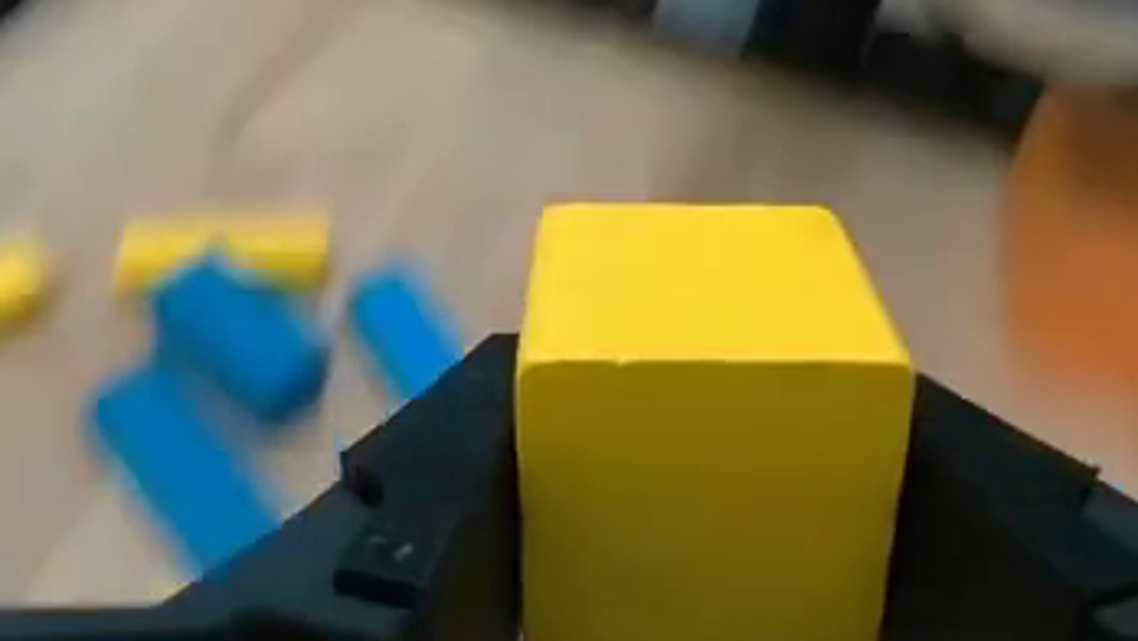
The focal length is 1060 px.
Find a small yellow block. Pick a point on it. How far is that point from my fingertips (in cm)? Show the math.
Where the fingertips would meet: at (702, 399), depth ≈ 11.0 cm
Small yellow block: at (273, 246), depth ≈ 40.9 cm
Forward = object depth - fingertip depth = 40.9 - 11.0 = 29.9 cm
Right of the fingertips ≈ -13.8 cm
Down from the fingertips ≈ -0.6 cm
Total distance = √(forward² + right² + down²) = √(29.9² + (-13.8)² + (-0.6)²) = 32.9 cm
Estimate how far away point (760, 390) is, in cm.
7.0
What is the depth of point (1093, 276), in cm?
44.6
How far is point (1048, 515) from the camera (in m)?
0.07
